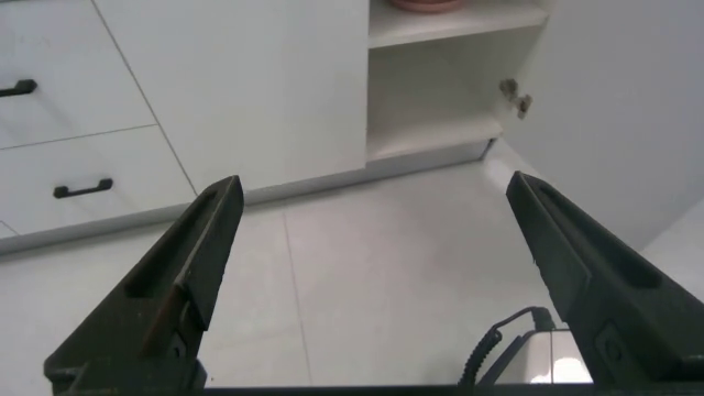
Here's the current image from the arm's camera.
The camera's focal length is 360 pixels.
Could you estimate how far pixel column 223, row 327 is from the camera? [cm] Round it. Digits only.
77

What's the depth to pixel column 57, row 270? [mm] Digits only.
864

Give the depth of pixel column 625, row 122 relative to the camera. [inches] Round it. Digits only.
25

